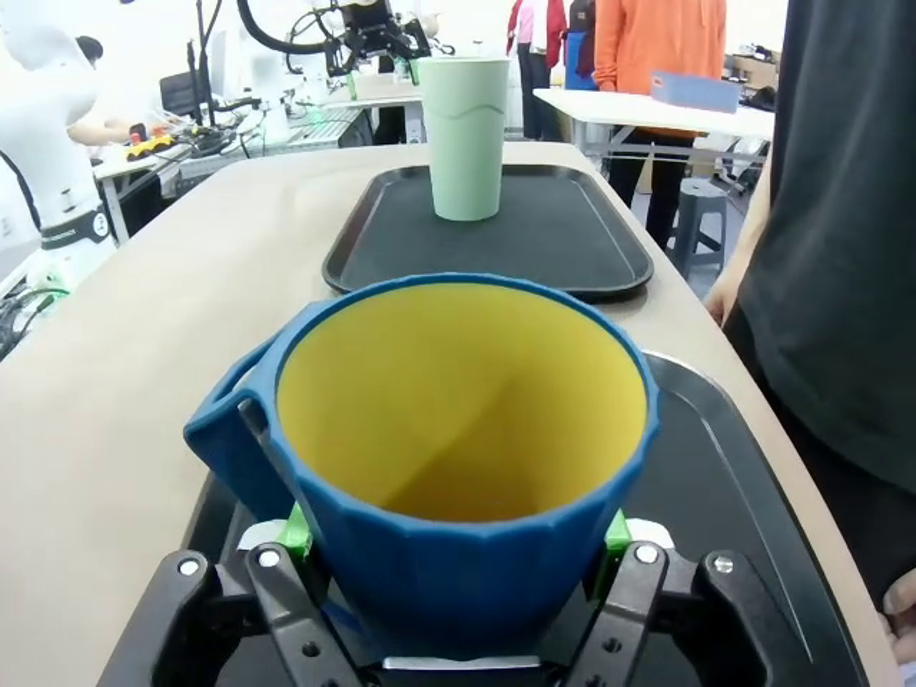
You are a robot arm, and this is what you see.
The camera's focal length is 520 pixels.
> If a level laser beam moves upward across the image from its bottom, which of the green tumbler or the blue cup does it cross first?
the blue cup
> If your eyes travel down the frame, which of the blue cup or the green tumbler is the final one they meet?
the blue cup
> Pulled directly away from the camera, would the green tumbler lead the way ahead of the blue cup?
yes
